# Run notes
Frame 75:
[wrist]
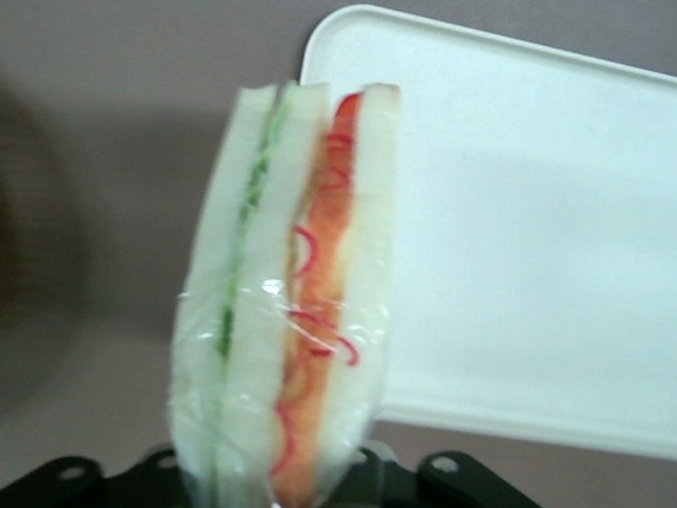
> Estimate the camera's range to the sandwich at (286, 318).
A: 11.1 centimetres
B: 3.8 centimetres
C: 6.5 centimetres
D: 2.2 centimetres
A
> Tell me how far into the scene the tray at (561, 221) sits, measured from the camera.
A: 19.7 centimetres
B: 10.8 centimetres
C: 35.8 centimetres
C
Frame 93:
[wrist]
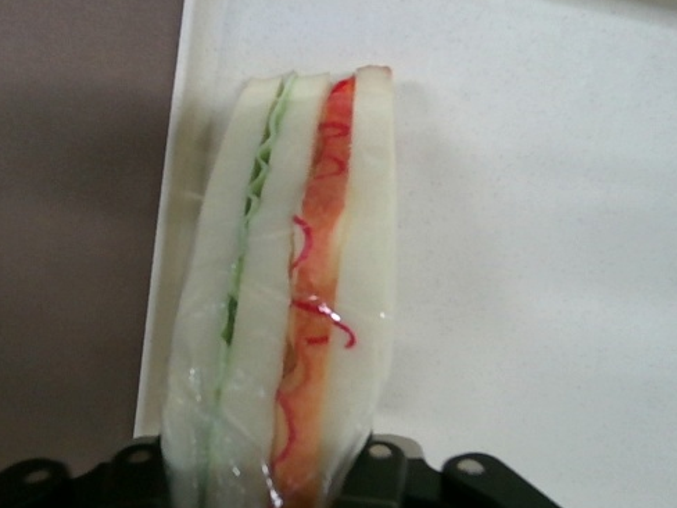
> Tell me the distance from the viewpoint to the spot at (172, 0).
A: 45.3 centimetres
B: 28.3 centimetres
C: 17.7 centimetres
C
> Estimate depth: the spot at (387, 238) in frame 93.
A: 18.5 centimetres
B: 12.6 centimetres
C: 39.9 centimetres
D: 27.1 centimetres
B
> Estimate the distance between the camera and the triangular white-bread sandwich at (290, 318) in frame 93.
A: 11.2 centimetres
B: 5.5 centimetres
A
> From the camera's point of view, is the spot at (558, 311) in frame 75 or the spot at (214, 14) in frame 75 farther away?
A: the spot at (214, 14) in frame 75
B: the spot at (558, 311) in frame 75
B
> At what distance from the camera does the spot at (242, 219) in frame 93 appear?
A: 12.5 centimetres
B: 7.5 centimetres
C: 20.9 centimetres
A
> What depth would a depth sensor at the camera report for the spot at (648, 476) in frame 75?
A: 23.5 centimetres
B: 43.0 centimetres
B
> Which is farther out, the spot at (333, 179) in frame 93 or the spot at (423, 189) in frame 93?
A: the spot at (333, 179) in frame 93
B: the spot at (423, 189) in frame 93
B
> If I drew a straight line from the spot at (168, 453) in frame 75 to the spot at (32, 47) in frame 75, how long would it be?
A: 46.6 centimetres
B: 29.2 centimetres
B
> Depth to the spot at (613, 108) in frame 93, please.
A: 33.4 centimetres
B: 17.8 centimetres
B
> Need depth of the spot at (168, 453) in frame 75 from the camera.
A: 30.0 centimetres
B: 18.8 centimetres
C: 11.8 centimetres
C
